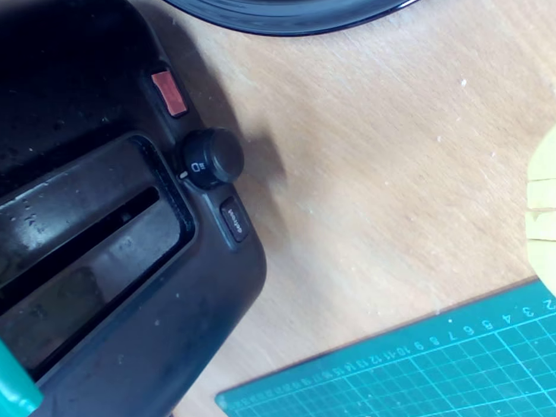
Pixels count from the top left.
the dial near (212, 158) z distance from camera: 9.9 in
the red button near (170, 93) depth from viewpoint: 10.3 in
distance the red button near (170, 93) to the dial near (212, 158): 1.9 in
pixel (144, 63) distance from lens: 9.9 in
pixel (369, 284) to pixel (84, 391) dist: 8.7 in
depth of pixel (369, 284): 13.6 in
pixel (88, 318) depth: 7.8 in
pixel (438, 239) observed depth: 11.8 in
